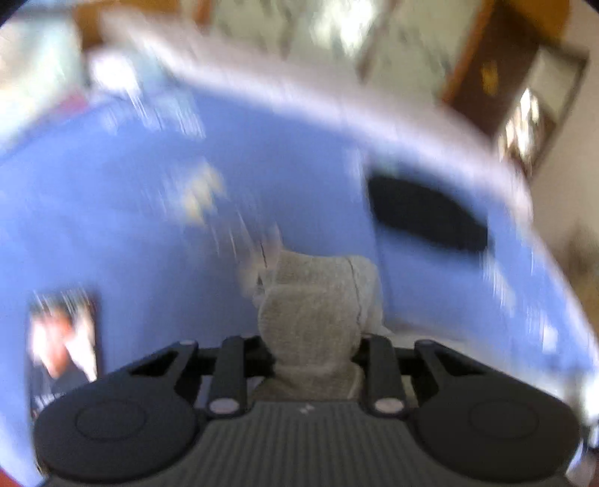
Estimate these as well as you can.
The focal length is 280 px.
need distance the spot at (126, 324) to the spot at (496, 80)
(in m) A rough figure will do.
2.89
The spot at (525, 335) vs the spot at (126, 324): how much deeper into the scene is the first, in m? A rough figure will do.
0.19
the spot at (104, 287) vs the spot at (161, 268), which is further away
spot at (161, 268)
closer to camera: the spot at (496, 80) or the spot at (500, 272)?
spot at (500, 272)
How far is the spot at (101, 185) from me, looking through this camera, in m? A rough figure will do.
0.30
